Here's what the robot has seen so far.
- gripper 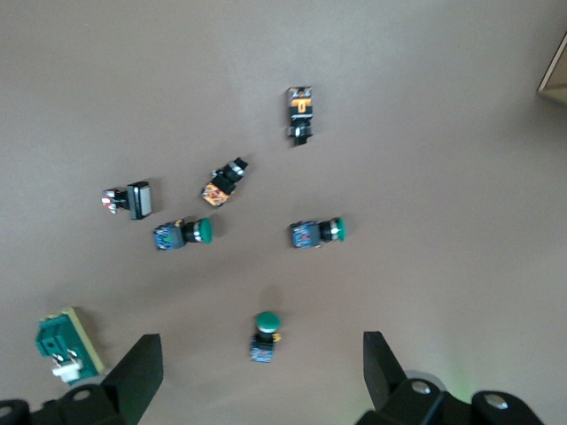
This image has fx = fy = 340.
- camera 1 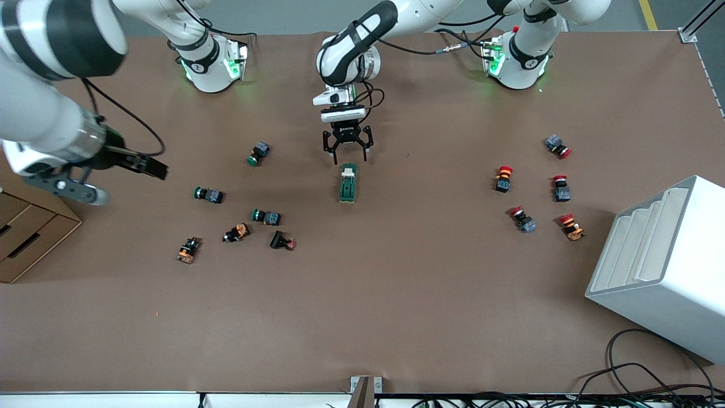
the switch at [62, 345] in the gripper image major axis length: 10.9 cm
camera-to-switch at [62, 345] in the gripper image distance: 50.3 cm
